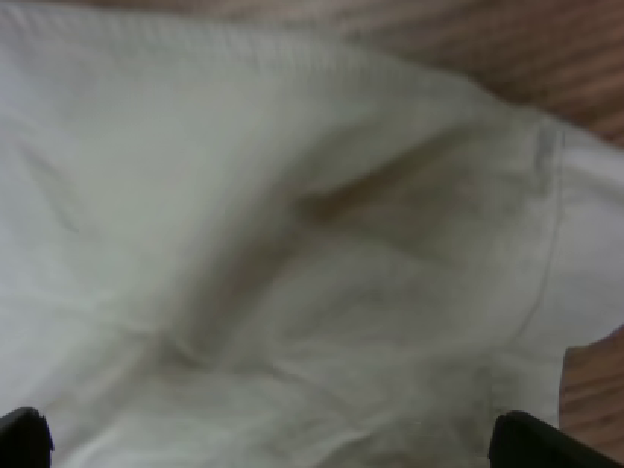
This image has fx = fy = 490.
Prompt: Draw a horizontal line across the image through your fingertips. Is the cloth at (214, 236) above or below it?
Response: The cloth at (214, 236) appears above the fingertips in the image.

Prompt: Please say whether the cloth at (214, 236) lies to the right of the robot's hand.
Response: No.

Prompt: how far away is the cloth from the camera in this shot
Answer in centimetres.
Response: Its depth is about 18.7 centimeters.

